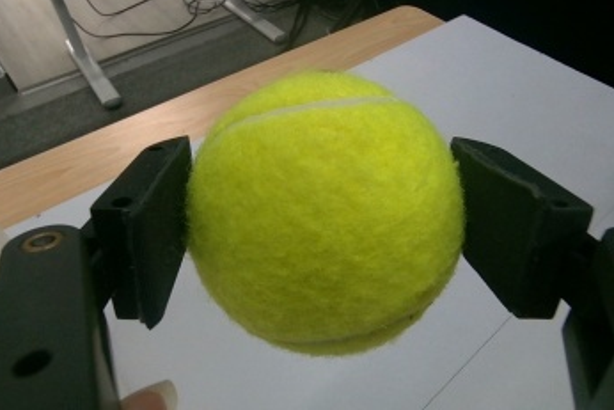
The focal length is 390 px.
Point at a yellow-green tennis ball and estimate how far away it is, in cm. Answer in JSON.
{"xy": [325, 210], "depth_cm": 6.0}
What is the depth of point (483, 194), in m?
0.09
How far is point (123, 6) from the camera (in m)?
1.92
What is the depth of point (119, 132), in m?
0.42
